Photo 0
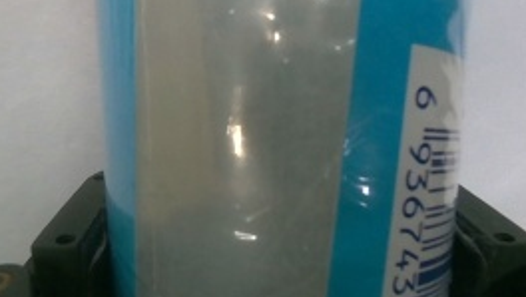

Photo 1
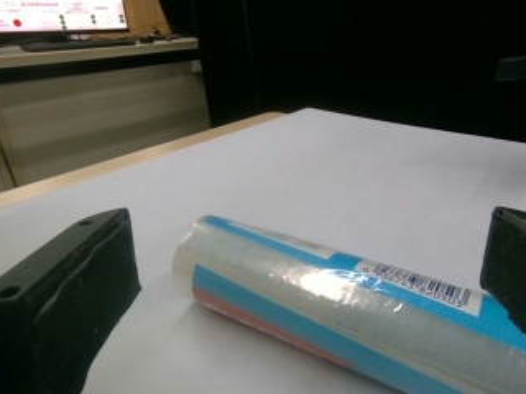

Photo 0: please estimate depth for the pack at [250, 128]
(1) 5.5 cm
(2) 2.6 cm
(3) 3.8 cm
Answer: 1
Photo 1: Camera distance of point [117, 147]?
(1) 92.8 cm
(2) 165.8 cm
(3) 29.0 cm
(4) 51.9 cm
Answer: 2
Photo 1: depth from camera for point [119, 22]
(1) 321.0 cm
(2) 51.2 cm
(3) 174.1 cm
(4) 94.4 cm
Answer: 3
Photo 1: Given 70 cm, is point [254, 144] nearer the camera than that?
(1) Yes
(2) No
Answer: 1
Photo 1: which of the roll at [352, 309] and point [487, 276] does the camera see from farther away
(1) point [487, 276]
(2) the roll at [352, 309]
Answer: 2
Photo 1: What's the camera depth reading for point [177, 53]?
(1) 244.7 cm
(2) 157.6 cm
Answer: 2
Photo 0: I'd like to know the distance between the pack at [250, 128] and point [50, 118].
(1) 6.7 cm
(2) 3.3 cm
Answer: 1
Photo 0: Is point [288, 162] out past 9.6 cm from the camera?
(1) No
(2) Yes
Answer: 1
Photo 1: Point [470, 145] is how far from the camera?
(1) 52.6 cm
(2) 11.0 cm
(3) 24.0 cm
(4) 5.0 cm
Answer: 1
